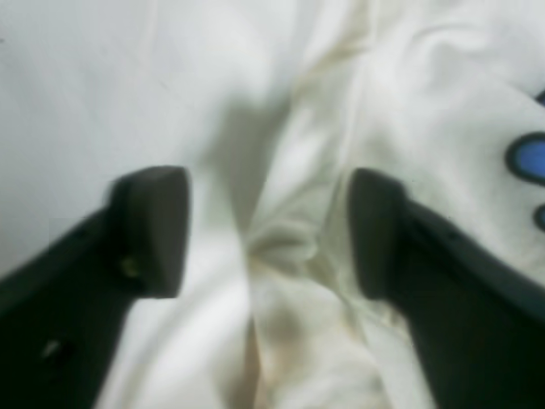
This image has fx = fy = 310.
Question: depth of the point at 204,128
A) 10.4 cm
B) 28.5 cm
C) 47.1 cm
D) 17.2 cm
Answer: D) 17.2 cm

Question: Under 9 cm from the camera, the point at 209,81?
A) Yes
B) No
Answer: B) No

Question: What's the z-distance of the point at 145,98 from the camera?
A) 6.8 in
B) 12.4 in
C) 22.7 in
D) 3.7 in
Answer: A) 6.8 in

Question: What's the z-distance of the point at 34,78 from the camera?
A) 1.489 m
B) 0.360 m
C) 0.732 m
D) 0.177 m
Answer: D) 0.177 m

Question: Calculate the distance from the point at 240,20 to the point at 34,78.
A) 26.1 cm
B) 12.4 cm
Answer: B) 12.4 cm

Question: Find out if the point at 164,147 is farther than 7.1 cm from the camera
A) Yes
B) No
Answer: A) Yes

